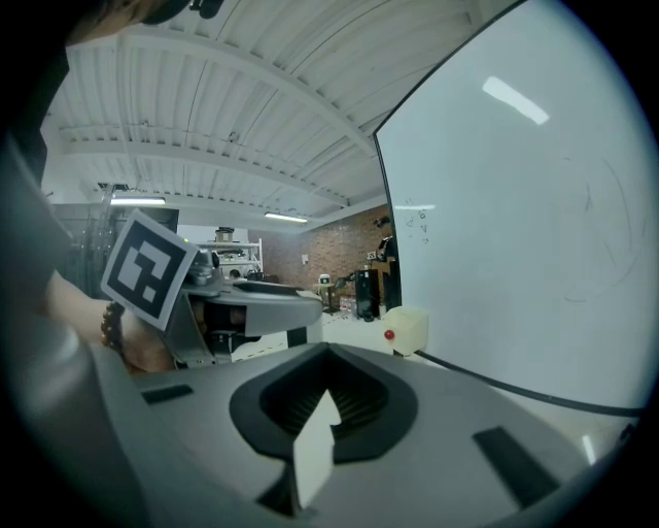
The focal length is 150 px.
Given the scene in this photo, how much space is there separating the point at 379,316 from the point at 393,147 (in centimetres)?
321.8

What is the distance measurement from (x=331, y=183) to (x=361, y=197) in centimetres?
106.7

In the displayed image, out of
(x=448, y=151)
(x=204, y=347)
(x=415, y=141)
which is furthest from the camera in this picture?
(x=415, y=141)

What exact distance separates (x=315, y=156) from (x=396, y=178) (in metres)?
2.316

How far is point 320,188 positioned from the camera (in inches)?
123.23

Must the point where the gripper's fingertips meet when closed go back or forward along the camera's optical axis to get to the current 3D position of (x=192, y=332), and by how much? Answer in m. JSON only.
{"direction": "back", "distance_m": 0.022}

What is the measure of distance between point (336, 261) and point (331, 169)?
2253 millimetres

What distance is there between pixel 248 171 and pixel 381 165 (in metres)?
2.510

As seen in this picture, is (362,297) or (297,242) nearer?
(362,297)

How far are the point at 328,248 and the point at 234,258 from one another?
7.989 feet

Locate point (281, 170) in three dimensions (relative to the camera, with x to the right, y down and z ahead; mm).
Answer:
(-880, -1675, 2523)

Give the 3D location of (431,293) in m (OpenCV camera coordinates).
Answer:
(0.302, 0.091, 0.408)

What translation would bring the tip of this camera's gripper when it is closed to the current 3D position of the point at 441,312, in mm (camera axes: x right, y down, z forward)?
(325, 91, 272)

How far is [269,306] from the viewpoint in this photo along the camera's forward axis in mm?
119

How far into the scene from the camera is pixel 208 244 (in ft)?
9.436

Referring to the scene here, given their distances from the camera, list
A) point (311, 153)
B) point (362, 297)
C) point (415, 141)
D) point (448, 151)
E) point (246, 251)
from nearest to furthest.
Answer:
point (448, 151)
point (415, 141)
point (311, 153)
point (362, 297)
point (246, 251)

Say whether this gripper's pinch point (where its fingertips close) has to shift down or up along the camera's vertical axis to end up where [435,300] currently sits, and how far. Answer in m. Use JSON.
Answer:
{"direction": "down", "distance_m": 0.058}

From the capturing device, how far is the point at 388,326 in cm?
45.1

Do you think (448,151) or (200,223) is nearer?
(448,151)

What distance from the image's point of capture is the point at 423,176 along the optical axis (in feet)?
1.290

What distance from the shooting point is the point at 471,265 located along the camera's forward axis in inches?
11.73

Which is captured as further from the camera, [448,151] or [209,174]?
[209,174]

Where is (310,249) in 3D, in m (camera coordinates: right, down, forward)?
(-0.588, -0.412, 4.633)

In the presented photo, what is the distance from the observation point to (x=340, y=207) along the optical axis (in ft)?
13.906

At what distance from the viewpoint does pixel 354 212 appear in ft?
12.783

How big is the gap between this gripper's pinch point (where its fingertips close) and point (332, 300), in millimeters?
3918

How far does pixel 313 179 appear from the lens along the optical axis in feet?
9.790
